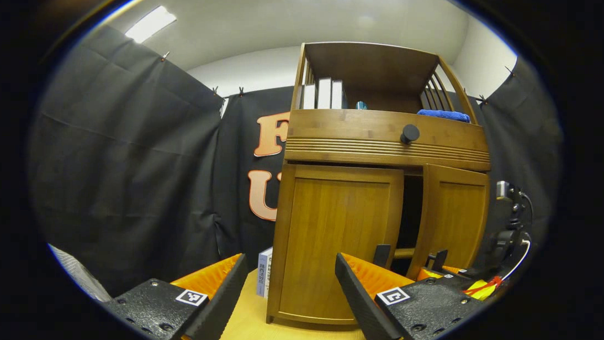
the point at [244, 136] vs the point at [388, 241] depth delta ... 783 mm
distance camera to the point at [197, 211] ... 904 mm
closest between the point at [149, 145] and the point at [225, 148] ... the point at [149, 145]
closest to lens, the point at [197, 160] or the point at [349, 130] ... the point at [349, 130]
